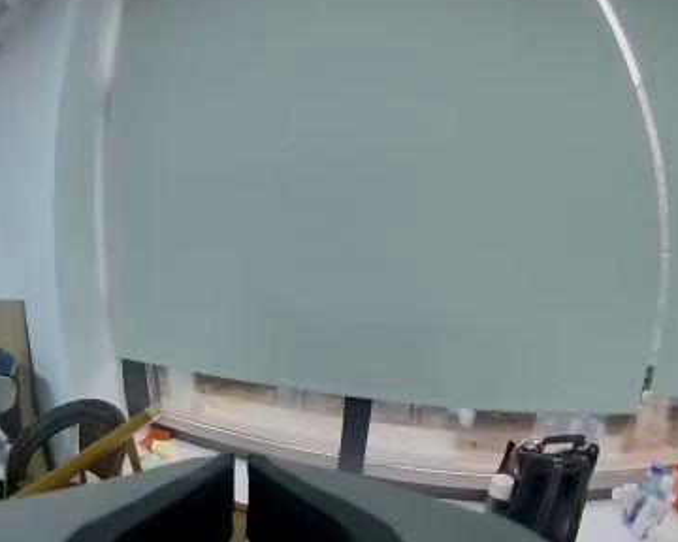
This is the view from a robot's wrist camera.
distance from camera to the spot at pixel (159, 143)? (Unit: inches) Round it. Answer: approx. 31 inches
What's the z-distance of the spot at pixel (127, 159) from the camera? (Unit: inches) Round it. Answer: approx. 32 inches
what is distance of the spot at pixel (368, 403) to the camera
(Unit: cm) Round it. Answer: approx. 75 centimeters
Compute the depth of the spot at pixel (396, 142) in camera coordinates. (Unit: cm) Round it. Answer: approx. 70 centimeters
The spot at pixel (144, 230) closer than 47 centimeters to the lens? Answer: no
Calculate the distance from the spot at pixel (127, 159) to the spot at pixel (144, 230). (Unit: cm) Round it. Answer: approx. 29 centimeters
